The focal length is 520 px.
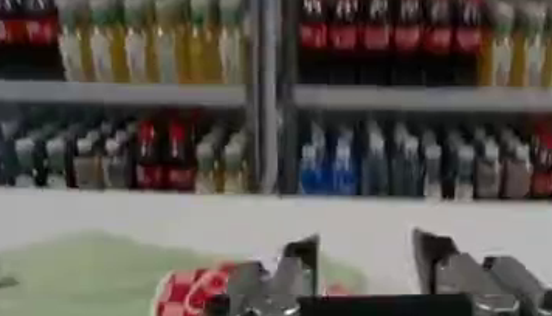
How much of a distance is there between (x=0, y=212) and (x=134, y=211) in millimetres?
116

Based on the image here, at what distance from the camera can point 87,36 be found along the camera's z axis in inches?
49.17

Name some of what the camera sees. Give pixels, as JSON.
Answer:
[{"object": "shirt", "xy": [58, 312]}]

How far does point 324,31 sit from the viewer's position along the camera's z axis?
116.9 centimetres

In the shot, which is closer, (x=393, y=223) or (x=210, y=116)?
(x=393, y=223)

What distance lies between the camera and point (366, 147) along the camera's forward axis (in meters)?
1.252

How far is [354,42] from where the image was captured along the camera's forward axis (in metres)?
1.170

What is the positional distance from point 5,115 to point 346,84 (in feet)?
3.127

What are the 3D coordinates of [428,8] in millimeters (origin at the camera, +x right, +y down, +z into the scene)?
(352, -345, 1137)

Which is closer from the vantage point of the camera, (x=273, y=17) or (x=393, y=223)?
(x=393, y=223)

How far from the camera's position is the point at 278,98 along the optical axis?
3.756ft

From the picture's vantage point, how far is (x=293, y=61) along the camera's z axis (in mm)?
1177

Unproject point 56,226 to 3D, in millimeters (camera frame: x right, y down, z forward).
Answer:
(-184, 58, 474)

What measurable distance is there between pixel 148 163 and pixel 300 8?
1.718 ft

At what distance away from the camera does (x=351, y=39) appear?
1168 millimetres

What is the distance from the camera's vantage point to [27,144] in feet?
4.423

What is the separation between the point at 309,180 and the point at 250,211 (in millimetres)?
776
